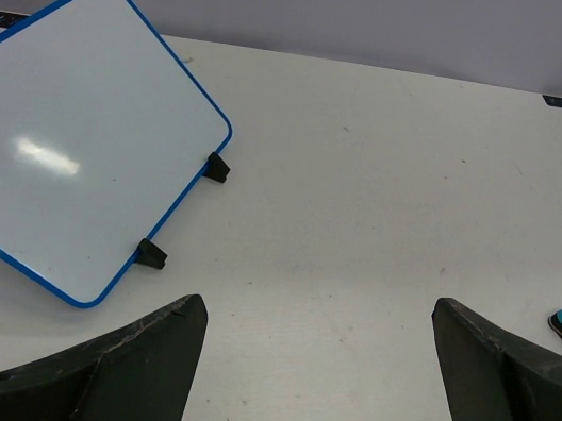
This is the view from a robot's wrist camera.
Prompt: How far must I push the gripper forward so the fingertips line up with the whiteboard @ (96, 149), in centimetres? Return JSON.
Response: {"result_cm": 26.5}

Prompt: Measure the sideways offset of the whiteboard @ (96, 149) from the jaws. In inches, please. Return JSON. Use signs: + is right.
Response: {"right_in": -9.2}

